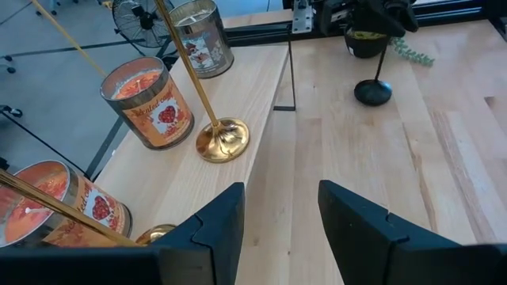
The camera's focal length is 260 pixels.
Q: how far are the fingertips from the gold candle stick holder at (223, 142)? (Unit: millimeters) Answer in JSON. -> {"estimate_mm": 192}
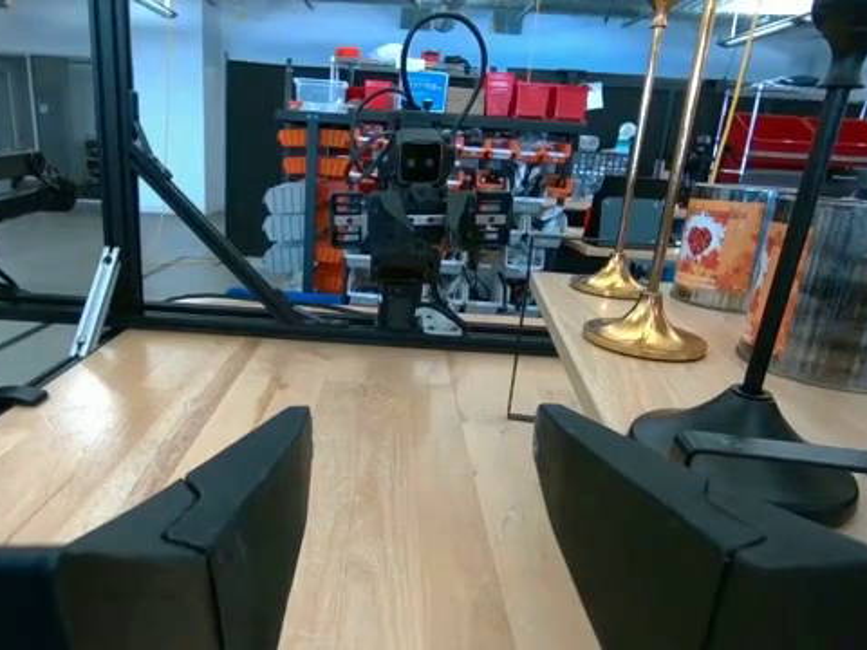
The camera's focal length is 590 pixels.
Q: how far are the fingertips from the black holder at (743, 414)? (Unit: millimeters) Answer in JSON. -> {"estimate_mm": 146}
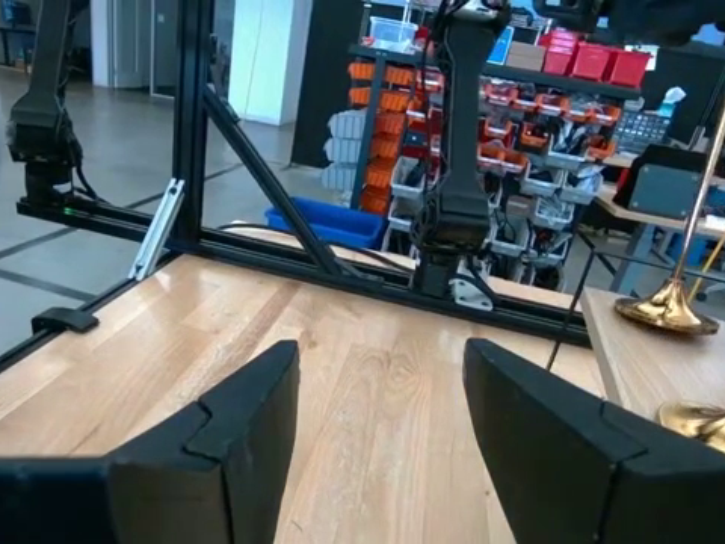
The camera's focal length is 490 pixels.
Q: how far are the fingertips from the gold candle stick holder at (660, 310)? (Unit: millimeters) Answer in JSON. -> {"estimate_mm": 342}
